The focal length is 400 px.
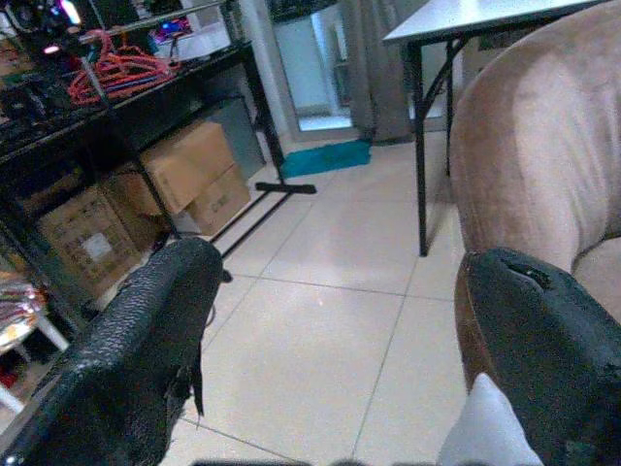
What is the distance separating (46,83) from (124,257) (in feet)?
2.29

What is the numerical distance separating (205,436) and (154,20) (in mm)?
1277

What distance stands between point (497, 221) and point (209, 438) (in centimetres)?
84.9

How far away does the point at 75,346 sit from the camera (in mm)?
60

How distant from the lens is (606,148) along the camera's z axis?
2.093 feet

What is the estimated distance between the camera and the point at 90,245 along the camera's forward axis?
4.956ft

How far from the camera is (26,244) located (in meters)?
1.08

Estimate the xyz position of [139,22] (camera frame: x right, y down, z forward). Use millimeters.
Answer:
(-567, -672, 1250)

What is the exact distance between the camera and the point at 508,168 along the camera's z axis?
0.53 m

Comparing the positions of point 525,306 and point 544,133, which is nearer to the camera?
point 525,306

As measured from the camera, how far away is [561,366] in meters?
0.07

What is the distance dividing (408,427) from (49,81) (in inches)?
58.40

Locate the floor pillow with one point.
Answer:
(485, 429)

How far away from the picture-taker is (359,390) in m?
0.98

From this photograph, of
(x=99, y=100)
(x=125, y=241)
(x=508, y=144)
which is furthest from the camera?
(x=125, y=241)

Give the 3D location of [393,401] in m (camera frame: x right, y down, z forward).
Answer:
(0.181, 0.397, 0.936)

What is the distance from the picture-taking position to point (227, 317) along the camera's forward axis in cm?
129.6

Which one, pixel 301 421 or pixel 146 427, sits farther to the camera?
pixel 301 421
